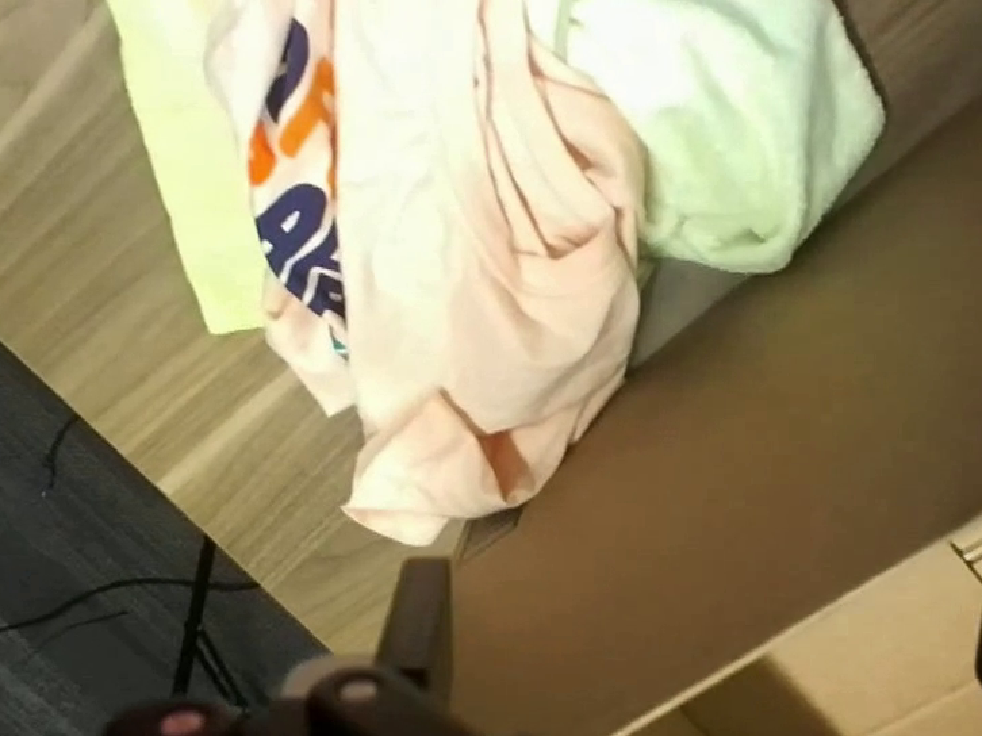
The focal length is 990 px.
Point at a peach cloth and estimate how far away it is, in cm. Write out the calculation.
Pixel: (490, 156)
Opposite edges: (342, 255), (636, 243)
Apparent size = √((636 − 342)² + (255 − 243)²) = 294 px
Actual size ≈ 11.8 cm
Depth = focal length × actual size ÷ apparent size = 990 × 11.8 ÷ 294 = 39.7 cm
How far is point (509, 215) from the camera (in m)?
0.394
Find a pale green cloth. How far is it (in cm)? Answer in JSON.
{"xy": [213, 190], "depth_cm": 45.9}
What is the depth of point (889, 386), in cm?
27.2
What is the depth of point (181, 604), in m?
1.514
